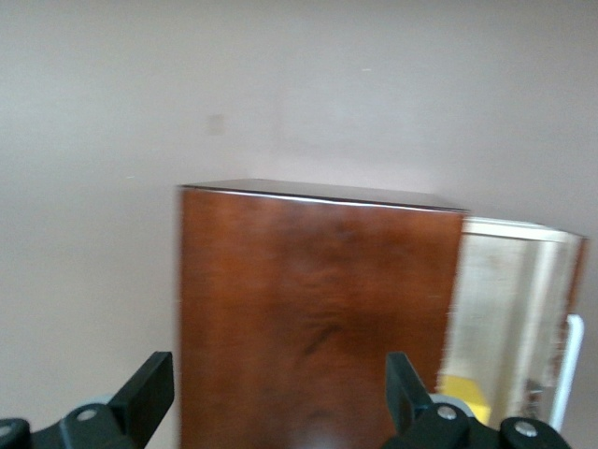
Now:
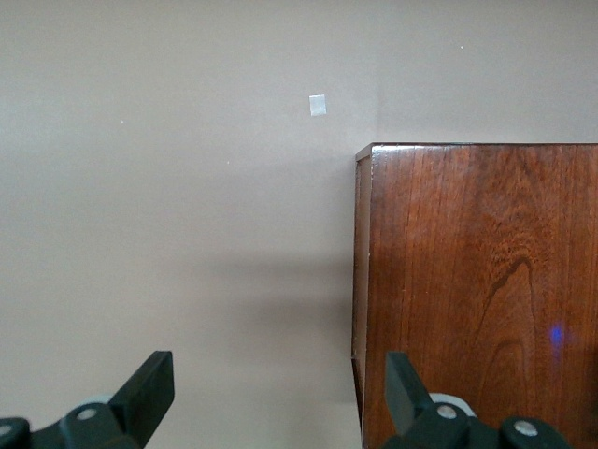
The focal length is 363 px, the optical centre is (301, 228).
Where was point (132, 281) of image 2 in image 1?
[44, 283]
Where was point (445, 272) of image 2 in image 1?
[252, 329]
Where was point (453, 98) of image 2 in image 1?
[355, 125]
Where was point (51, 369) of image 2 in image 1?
out of view
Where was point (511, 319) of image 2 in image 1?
[324, 389]
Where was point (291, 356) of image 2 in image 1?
hidden
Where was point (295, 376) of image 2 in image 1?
hidden
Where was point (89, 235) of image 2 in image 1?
[7, 236]
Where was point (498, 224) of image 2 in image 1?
[308, 284]
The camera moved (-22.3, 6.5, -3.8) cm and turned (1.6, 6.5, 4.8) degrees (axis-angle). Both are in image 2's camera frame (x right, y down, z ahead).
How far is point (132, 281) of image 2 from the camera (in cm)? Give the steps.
In image 1: (44, 283)
Lens distortion: small
Corrected for the turn = (44, 283) rotated by (-1.6, -6.5, -4.8) degrees = (-19, 324)
Shift in x = -19 - 132 = -151 px
Pixels from centre = -19 - 301 = -320 px
Depth = (focal length * move right - pixels from centre * move ahead) / shift = (363 * (-22.3) - (-320) * (-3.8)) / (-151) = (-8094.9 - 1216) / (-151) = -9310.9 / (-151) = 61.7 cm
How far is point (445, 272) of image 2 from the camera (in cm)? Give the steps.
In image 1: (252, 329)
Lens distortion: small
Corrected for the turn = (252, 329) rotated by (-1.6, -6.5, -4.8) degrees = (218, 348)
Shift in x = 218 - 445 = -227 px
Pixels from centre = 218 - 301 = -83 px
Depth = (focal length * move right - pixels from centre * move ahead) / shift = (363 * (-22.3) - (-83) * (-3.8)) / (-227) = (-8094.9 - 315.4) / (-227) = -8410.3 / (-227) = 37.0 cm
